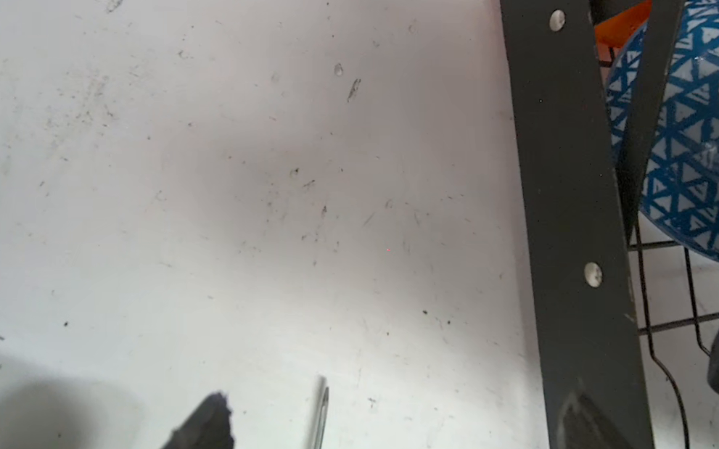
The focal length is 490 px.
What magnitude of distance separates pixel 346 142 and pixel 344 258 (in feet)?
0.15

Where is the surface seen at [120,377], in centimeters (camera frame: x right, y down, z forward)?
(-7.9, 4.6, 18.0)

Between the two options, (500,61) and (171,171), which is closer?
(171,171)

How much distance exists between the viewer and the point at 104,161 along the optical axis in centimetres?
18.0

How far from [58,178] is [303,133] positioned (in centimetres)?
8.8

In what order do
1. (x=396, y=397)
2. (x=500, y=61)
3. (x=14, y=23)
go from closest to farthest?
(x=14, y=23)
(x=396, y=397)
(x=500, y=61)

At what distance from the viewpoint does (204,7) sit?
194mm

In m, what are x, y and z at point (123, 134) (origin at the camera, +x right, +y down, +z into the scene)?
(-0.085, -0.032, 0.182)

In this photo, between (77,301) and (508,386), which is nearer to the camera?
(77,301)

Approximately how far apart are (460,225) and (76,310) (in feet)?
0.50

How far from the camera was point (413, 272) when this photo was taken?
22.1 centimetres

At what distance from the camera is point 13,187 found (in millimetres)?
171

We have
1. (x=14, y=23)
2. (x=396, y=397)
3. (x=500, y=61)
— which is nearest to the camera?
(x=14, y=23)

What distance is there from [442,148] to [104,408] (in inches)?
6.30

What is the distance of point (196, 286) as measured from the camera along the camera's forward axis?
190 millimetres

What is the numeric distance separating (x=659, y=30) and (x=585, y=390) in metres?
0.12

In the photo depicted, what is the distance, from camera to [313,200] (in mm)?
207

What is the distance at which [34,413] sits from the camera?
0.17m

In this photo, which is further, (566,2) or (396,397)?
(396,397)

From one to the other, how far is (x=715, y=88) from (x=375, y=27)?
158 mm

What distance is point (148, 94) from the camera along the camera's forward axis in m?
0.19

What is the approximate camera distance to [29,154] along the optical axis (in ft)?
0.56

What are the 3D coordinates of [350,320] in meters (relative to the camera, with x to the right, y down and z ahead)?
(-0.003, 0.035, 0.210)
